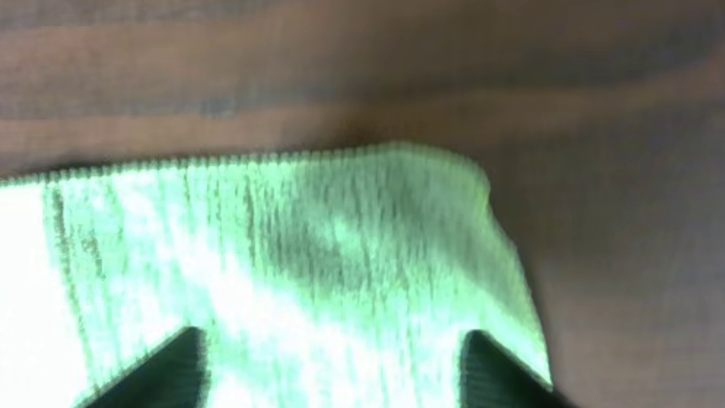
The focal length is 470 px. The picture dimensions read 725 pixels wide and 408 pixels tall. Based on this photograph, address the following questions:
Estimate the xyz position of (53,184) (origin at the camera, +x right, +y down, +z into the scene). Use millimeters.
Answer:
(-88, -6, 128)

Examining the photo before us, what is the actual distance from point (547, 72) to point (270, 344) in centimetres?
10.2

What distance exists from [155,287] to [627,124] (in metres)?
0.131

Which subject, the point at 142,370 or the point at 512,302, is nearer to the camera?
the point at 142,370

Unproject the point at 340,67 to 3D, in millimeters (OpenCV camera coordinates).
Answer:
(-6, -35, 120)

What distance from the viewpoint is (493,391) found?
0.259 feet

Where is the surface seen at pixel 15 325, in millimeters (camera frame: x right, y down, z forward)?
(-105, 37, 135)

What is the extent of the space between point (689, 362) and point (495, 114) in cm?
8.1

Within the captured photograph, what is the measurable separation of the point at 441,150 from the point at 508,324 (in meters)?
0.049

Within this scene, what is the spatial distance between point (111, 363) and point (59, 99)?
78 mm

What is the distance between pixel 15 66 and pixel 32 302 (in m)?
0.069

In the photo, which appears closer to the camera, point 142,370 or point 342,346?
point 142,370

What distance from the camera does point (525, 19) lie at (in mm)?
116

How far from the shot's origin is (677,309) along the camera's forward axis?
125mm

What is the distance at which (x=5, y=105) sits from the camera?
12.5 cm

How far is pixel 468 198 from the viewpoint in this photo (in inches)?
4.83

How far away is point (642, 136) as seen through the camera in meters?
0.119

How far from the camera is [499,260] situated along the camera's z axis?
0.125 m

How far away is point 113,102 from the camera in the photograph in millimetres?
124

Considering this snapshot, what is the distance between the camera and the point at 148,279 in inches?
5.15
